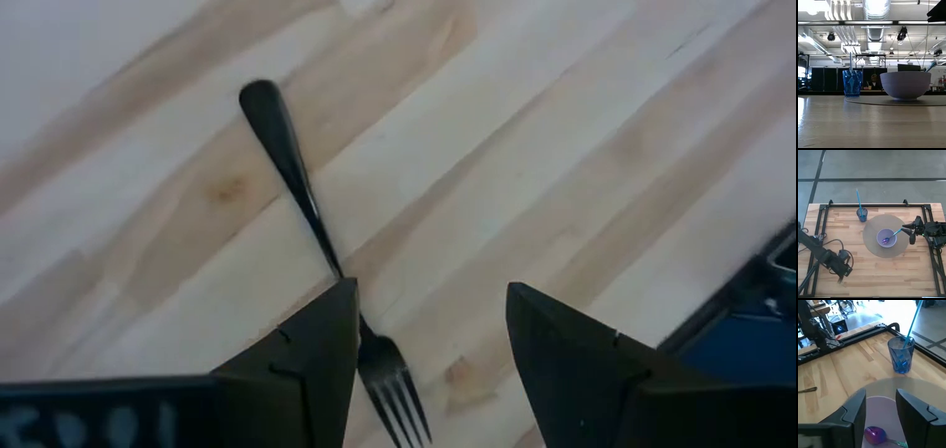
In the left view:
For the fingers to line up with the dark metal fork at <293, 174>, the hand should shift 63 millimetres left.
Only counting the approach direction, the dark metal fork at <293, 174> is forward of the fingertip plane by 97 millimetres.
